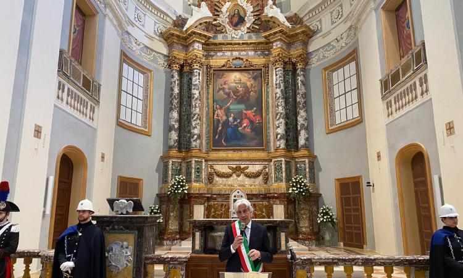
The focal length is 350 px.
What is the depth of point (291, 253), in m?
3.456
